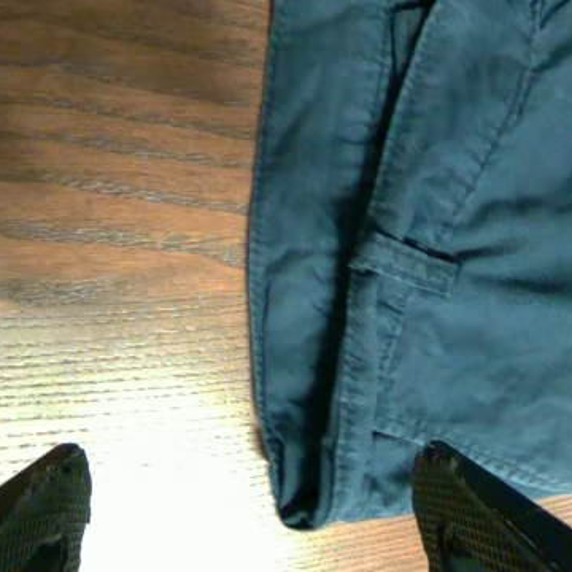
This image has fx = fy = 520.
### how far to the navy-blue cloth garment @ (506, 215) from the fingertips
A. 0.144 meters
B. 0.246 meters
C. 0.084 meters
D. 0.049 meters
A

